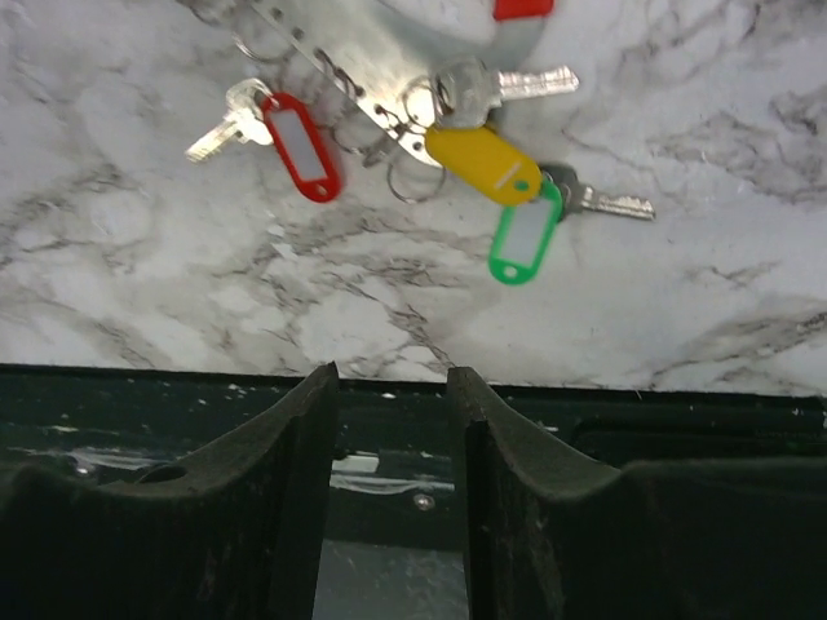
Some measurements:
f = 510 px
(1) Going left to right through the image, is the green key near (526,226) the first of the green key near (526,226) and the red key near (303,149) you would count?
Solution: no
(2) If a robot used the green key near (526,226)'s position as its estimate of where the red key near (303,149) is, which way would that estimate be off in the image, right or left?
Solution: right
